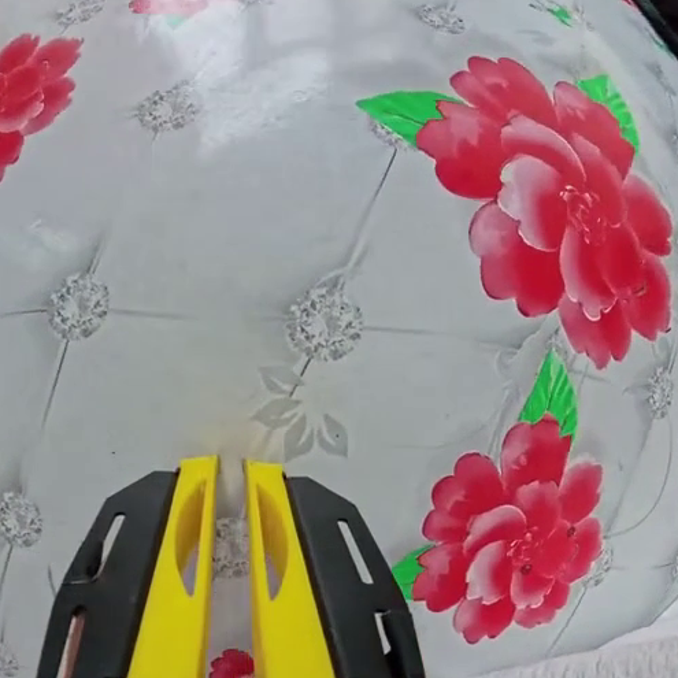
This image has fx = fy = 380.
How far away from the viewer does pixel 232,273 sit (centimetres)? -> 17.0 cm or so.
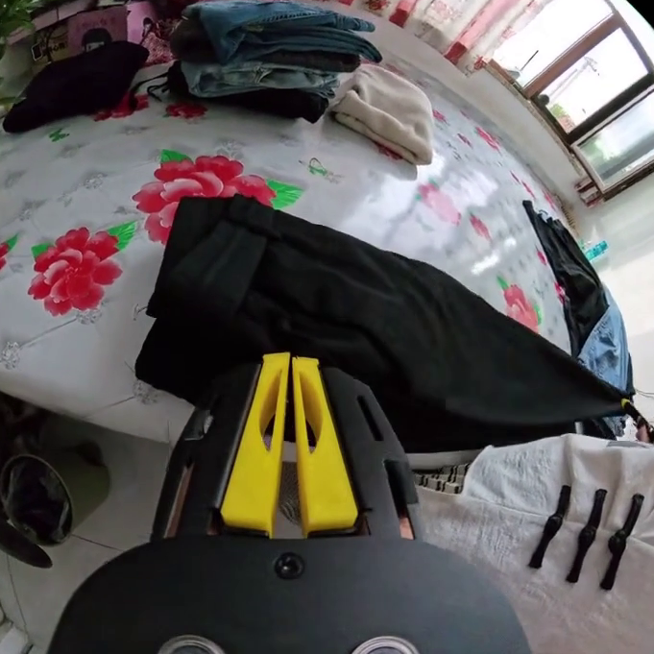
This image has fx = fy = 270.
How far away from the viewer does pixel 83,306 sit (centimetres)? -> 22.1 cm or so.
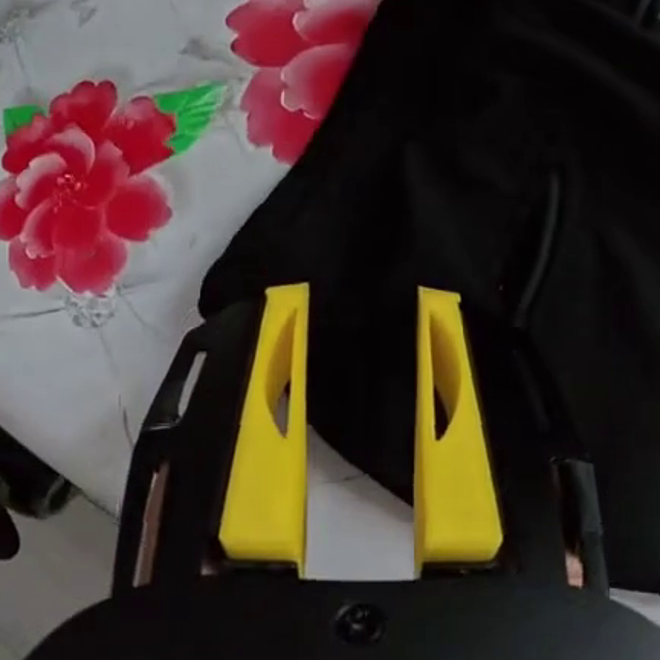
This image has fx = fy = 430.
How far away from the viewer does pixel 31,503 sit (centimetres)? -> 69.9 cm or so.
